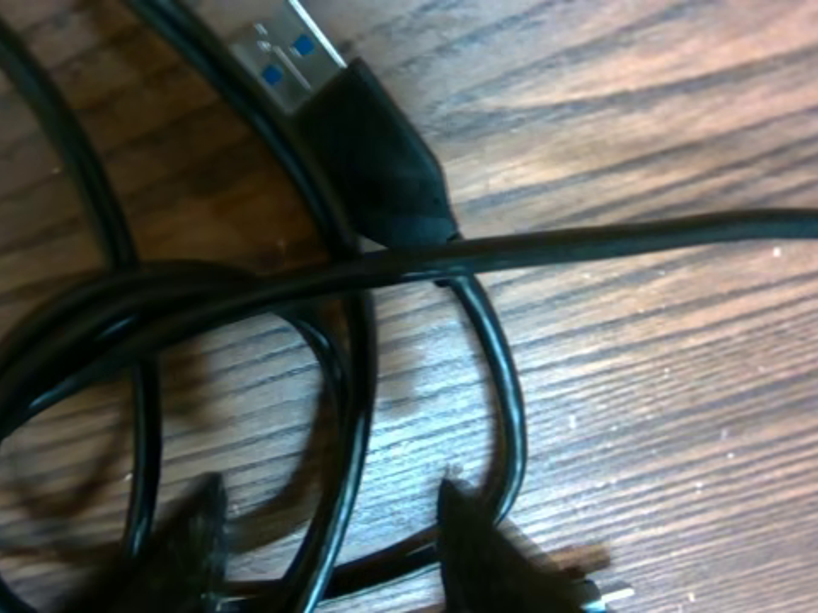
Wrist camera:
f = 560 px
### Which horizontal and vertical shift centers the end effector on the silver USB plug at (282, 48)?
0.7 centimetres to the left; 7.1 centimetres up

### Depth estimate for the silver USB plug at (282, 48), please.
About 8.1 centimetres

